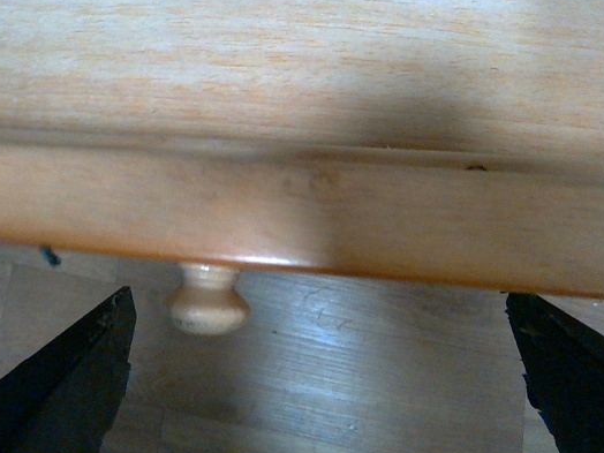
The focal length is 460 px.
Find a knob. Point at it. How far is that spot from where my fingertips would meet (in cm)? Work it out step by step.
Where the fingertips would meet: pixel (313, 297), depth ≈ 10.0 cm
Knob: pixel (209, 297), depth ≈ 11.3 cm
Forward = object depth − fingertip depth = 11.3 − 10.0 = 1.3 cm
Right of the fingertips ≈ -2.5 cm
Down from the fingertips ≈ 0.3 cm
Distance = √(forward² + right² + down²) = √(1.3² + (-2.5)² + 0.3²) = 2.8 cm
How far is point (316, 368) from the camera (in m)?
0.458
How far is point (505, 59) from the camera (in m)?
0.153
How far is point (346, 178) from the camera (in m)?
0.066
